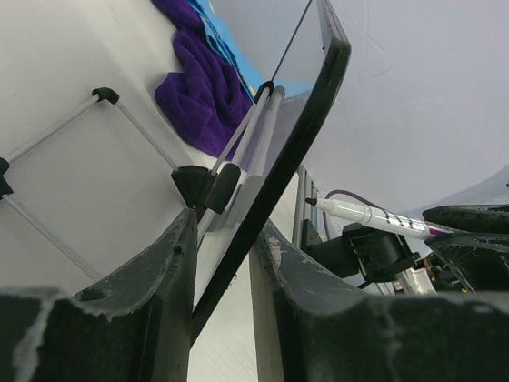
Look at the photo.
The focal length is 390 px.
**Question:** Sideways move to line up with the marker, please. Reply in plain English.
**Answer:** The side-to-side move that centers the gripper on the marker is 70 millimeters to the right.

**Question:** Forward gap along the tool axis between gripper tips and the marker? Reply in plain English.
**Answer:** Looking down the gripper's axis, the fingertips are behind the marker by 21 millimeters.

